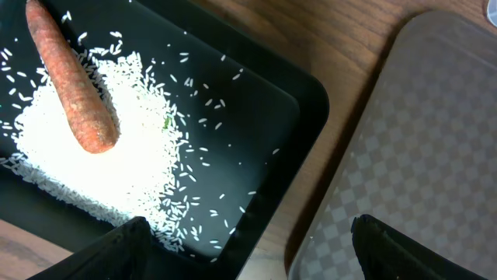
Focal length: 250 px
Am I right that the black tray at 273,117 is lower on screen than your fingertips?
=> No.
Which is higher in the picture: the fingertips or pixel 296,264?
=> In the picture, the fingertips appear higher than pixel 296,264.
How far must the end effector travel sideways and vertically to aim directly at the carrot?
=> Lining the jaws up with the carrot requires a translation of 111 millimetres to the left and 4 millimetres up.
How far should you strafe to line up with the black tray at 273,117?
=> The off-center distance of the black tray at 273,117 from the gripper centerline is 20 millimetres to the right.
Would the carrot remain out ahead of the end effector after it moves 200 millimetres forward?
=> No.
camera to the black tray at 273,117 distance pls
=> The camera sees the black tray at 273,117 at a depth of 218 millimetres.
